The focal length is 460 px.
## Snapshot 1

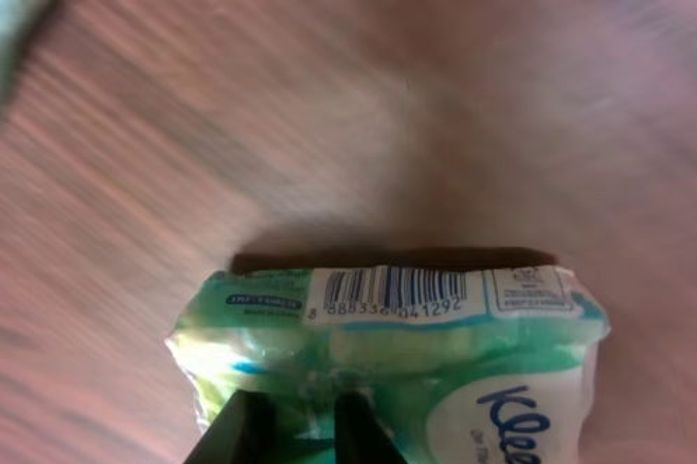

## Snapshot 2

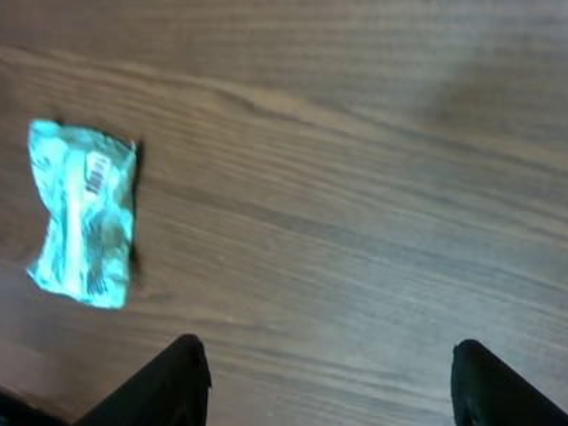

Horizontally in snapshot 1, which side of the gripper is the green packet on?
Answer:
Right.
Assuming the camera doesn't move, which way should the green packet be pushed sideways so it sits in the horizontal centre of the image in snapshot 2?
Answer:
Right.
